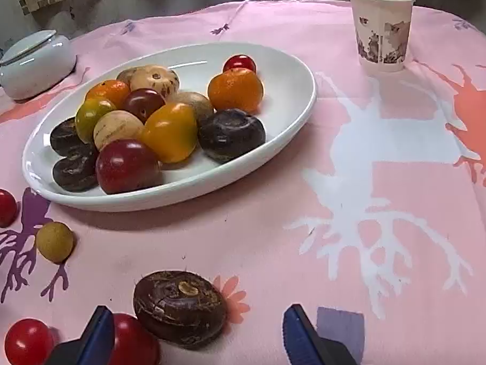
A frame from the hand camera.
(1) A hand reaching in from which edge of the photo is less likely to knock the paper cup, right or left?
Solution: left
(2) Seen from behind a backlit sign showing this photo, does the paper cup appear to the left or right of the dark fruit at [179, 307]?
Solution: left
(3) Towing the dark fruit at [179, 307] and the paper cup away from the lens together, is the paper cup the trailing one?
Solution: no
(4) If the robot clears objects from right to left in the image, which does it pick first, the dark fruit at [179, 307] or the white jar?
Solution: the dark fruit
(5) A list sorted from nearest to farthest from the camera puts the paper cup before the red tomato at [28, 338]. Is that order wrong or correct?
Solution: wrong
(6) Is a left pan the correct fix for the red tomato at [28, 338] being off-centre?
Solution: yes
